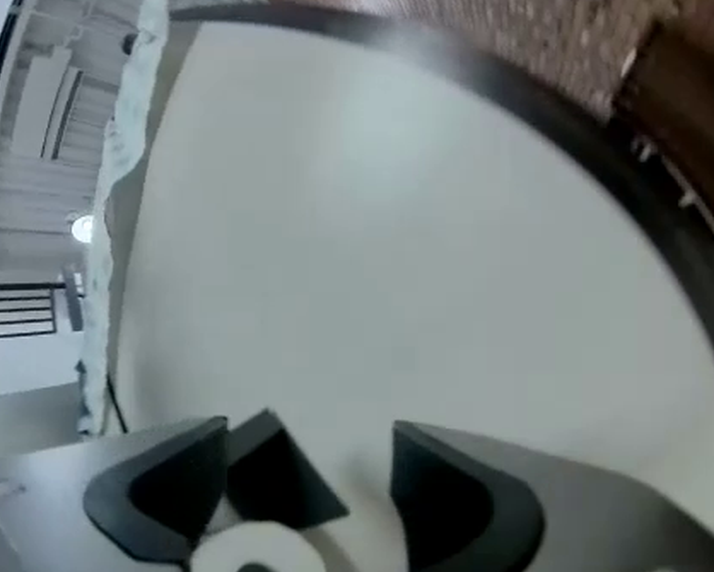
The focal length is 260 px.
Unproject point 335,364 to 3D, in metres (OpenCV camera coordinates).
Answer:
(-0.012, 0.048, 0.152)

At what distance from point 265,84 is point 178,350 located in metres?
0.290

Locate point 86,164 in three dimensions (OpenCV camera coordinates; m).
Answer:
(-3.378, -1.614, 2.016)

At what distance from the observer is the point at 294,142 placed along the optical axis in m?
0.153

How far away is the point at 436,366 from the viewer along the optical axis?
4.90 inches

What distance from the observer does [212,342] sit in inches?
8.41

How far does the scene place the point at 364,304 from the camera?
14.1 centimetres

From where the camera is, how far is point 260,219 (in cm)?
17.2

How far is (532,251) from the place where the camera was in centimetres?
10.2

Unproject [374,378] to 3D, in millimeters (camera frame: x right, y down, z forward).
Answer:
(11, 51, 141)

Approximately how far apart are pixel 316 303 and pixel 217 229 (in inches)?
4.70

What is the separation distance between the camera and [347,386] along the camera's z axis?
0.488 feet

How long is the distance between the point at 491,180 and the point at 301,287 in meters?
0.118

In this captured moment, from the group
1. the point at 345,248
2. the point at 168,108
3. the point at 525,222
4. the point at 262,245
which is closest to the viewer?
the point at 525,222

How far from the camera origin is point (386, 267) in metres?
0.133

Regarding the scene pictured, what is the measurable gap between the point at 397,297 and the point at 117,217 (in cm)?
43.3

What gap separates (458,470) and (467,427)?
59 millimetres

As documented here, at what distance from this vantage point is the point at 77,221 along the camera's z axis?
2.370m

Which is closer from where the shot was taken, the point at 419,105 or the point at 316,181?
the point at 419,105

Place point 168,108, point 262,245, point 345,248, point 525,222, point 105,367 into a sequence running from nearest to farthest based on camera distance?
point 525,222 < point 345,248 < point 262,245 < point 168,108 < point 105,367

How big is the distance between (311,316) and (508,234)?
114mm

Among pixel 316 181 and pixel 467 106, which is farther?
pixel 316 181

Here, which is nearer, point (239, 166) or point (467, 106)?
point (467, 106)
